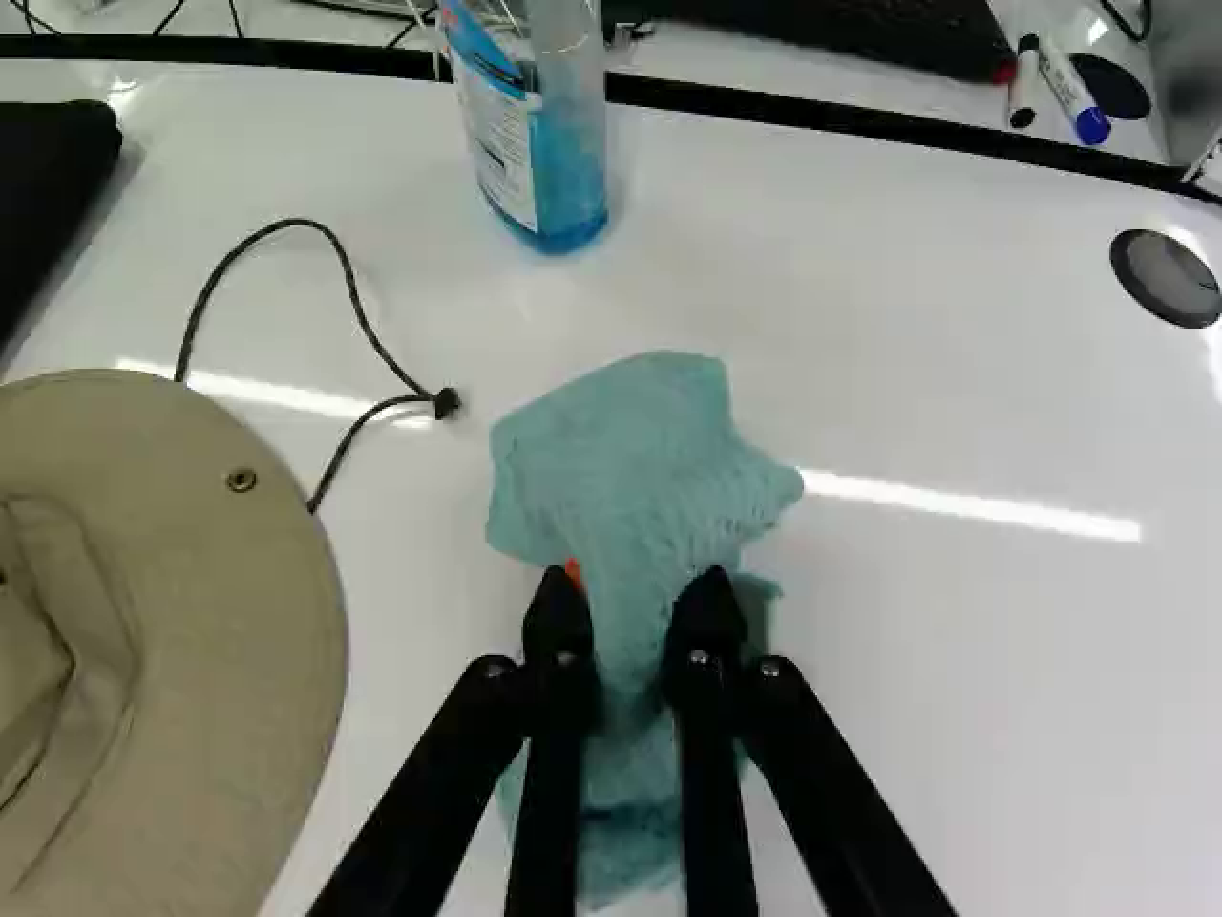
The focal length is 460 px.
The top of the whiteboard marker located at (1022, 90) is 0.020 m above the table.
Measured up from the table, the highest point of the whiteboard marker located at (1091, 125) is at 0.023 m.
